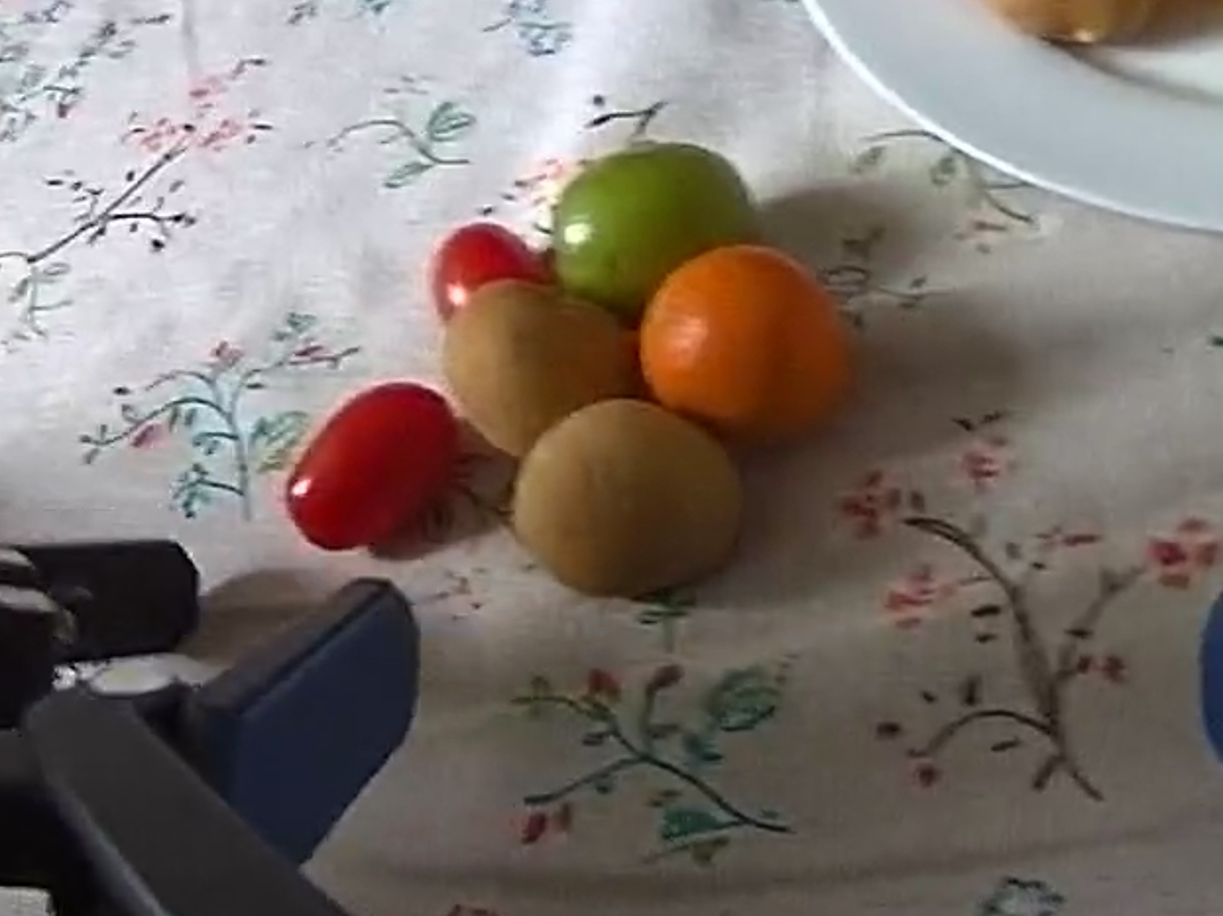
Would a 1.5 cm gap between the fingers be too small for the small orange mandarin?
yes
Please state how far the round green fruit at pixel (659, 223) has to travel left/right, up/down and forward/back, in directions relative to the camera, to get to the small orange mandarin at pixel (748, 341). (in centimetres)
right by 1.4 cm, down by 1.7 cm, back by 2.0 cm
